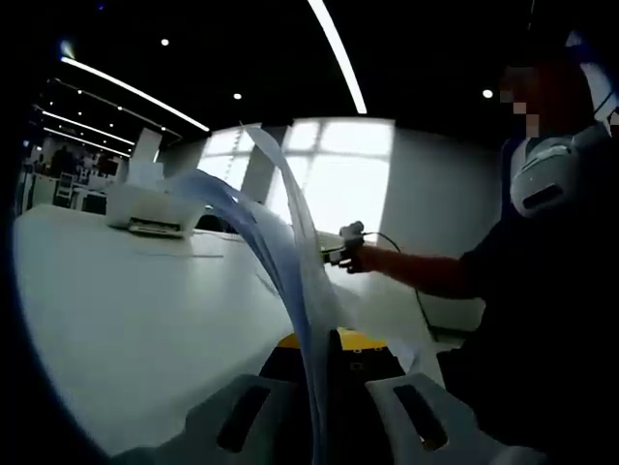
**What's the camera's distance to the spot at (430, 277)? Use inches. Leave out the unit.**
17.0

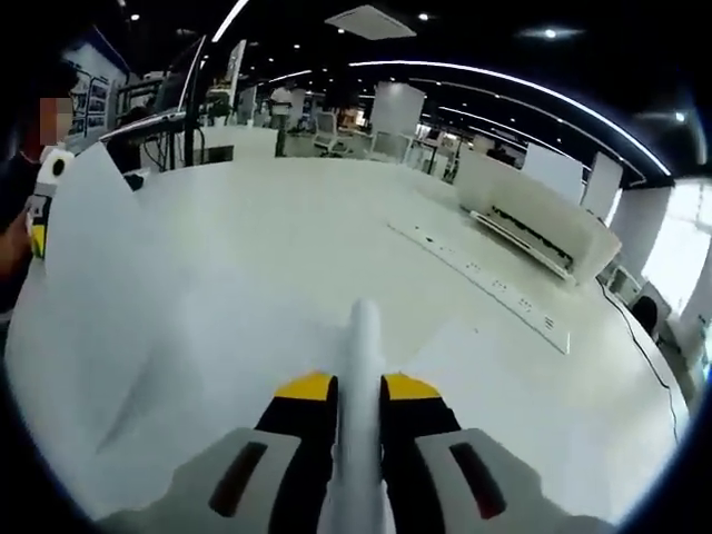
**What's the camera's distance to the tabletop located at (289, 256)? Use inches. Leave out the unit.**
8.6

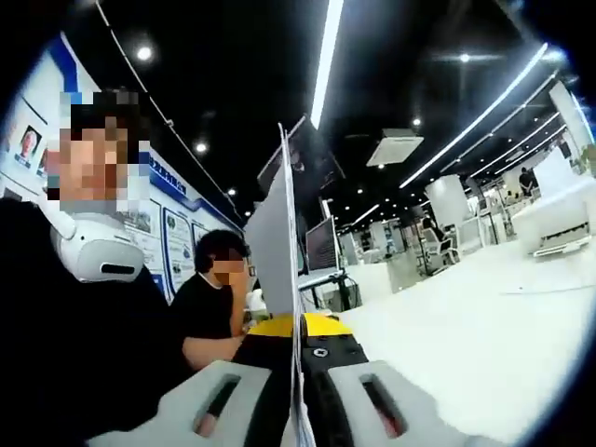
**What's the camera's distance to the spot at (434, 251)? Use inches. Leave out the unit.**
118.2

